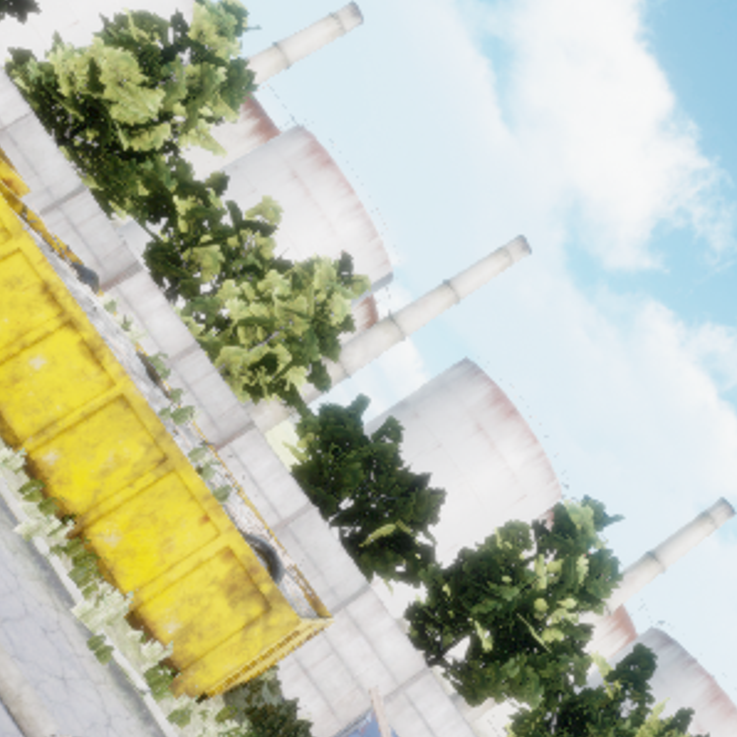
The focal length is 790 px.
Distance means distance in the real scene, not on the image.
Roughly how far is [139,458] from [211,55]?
58.5 ft

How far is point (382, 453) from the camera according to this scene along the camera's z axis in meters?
29.6

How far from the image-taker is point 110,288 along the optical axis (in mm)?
25778

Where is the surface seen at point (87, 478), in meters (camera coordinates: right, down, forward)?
(-5.25, 2.30, 16.52)

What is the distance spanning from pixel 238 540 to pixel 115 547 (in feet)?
7.58

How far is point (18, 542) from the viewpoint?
1407cm

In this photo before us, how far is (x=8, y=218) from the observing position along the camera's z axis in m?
18.3

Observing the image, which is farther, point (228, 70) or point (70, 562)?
point (228, 70)

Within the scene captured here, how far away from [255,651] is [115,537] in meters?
3.49

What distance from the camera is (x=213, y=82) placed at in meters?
30.3

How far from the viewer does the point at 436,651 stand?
85.9 ft

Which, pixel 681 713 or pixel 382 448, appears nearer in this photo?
pixel 681 713

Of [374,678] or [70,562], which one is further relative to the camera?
[374,678]

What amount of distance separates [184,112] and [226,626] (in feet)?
66.9

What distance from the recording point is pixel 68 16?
222 ft

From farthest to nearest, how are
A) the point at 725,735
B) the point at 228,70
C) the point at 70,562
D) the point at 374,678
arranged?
the point at 725,735 → the point at 228,70 → the point at 374,678 → the point at 70,562

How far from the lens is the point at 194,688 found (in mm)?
15021

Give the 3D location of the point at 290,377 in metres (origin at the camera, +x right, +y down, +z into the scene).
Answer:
(-2.24, 0.50, 26.33)

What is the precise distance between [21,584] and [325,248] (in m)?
48.8

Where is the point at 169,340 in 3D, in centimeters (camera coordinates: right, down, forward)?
(-552, -55, 2518)

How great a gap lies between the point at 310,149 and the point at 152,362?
4375 cm

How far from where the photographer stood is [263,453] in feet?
78.3

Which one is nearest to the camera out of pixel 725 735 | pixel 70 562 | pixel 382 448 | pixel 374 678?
pixel 70 562
